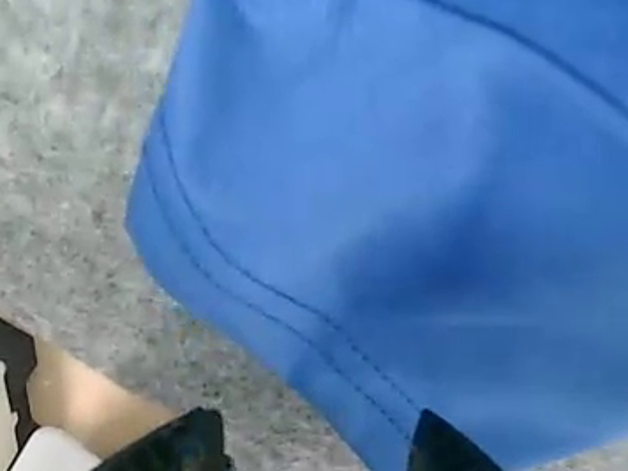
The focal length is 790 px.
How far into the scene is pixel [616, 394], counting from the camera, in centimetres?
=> Estimated at 15 centimetres.
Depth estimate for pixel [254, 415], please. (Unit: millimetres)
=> 165 millimetres or so.
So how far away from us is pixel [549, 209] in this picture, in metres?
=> It's roughly 0.13 metres from the lens.
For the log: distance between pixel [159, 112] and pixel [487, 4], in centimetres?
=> approx 6 centimetres
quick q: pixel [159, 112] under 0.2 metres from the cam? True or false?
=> True.
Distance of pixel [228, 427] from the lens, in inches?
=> Estimated at 7 inches.
